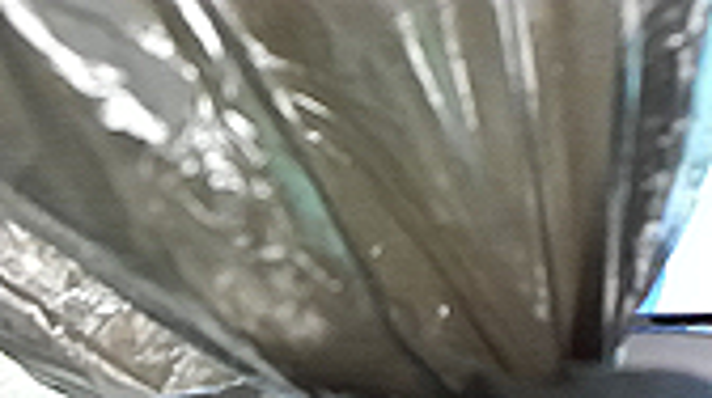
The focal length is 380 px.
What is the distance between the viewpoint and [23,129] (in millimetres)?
93

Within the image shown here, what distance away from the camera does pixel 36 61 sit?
92 mm

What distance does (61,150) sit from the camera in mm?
97

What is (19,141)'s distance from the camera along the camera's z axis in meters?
0.10

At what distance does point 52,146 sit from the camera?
9.7 cm

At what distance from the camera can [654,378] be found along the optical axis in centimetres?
8.1
